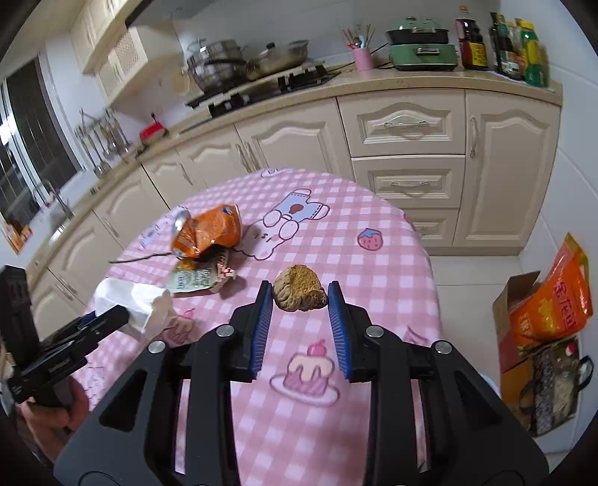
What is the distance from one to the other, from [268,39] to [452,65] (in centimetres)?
95.2

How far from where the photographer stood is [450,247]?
869 mm

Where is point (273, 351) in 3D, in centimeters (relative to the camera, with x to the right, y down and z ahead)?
(-2.2, 9.9, 17.0)

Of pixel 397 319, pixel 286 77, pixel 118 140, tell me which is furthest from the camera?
pixel 118 140

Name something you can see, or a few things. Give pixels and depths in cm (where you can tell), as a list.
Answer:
- can [207,230]: 25.1 cm
- dark tote bag [553,389]
- tissue [127,295]: 17.0 cm
- orange bag [553,299]

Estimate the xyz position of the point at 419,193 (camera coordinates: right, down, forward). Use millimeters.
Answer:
(426, -134, 746)

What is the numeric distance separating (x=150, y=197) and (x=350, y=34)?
1450 millimetres

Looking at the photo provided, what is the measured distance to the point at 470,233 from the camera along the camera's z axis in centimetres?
77.4

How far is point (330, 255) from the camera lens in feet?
0.759

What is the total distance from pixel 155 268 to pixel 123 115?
1954 millimetres

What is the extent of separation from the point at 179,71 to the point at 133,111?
68.6 centimetres

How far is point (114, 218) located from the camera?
99.8 centimetres

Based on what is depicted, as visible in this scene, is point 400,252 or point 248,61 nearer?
point 400,252

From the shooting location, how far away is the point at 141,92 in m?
1.367

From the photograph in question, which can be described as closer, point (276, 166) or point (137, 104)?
point (276, 166)

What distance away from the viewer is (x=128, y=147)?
4.742ft

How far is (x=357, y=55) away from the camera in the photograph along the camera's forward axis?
781 mm

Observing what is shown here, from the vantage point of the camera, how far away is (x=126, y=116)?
138.1 cm
